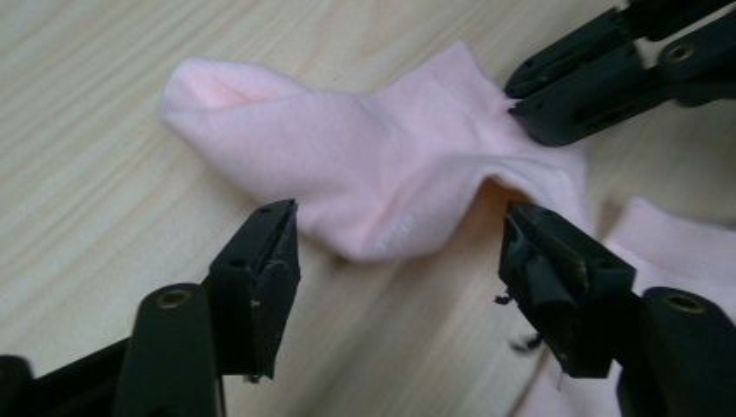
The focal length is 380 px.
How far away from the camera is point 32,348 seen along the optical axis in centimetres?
11.2

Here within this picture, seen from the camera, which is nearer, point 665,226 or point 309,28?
point 665,226

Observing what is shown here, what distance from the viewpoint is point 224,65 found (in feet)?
0.359

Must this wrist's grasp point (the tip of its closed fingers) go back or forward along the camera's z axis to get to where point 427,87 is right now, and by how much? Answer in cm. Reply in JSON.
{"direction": "forward", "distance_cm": 3.1}

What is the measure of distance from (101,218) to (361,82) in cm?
10.5

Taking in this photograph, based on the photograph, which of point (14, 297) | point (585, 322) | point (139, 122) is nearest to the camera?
point (585, 322)

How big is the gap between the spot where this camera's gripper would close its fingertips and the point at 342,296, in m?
0.029

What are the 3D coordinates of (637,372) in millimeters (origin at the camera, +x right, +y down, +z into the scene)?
(44, 27, 61)

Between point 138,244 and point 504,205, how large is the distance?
0.418 ft

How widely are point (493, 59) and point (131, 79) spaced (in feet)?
0.479

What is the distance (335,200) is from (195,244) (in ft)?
0.180

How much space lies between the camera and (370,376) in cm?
11.6

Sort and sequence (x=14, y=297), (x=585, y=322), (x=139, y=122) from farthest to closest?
(x=139, y=122) → (x=14, y=297) → (x=585, y=322)

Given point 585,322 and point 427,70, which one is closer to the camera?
point 585,322

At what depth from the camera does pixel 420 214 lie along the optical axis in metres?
0.112

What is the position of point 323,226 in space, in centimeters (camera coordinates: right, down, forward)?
(-1.2, 0.5, 10.1)

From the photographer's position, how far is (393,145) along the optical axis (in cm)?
12.0

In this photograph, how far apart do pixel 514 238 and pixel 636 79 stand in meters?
0.065

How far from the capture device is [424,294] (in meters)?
0.125

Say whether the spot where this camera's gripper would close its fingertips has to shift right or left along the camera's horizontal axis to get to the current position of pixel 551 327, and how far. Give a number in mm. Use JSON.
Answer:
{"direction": "right", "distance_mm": 27}

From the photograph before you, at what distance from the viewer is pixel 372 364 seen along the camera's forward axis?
11.7 cm

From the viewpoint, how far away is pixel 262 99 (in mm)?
108

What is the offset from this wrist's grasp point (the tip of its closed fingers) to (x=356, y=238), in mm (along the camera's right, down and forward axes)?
(-13, 2, 0)

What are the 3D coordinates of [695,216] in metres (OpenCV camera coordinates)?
(0.125, 0.003, 0.143)

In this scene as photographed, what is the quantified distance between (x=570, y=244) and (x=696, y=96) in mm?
69

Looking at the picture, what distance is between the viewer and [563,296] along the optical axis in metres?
0.070

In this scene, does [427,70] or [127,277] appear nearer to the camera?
[127,277]
